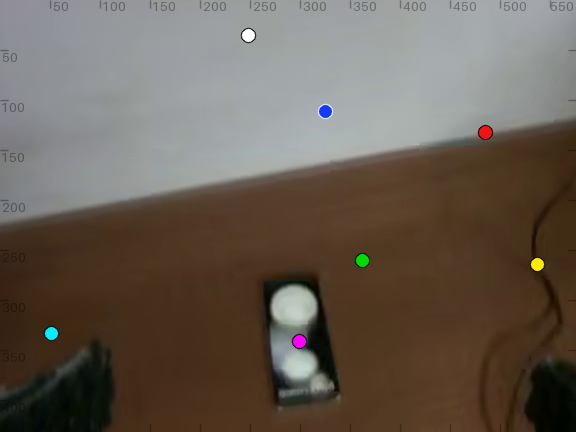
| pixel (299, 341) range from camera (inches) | 21 |
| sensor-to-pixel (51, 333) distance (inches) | 22 |
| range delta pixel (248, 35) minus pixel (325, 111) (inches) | -4 |
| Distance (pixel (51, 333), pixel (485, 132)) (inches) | 28 |
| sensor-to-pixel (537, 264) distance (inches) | 23 |
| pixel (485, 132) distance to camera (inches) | 30 |
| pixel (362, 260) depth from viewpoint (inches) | 24 |
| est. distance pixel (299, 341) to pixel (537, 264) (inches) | 13 |
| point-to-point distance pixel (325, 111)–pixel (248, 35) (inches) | 6 |
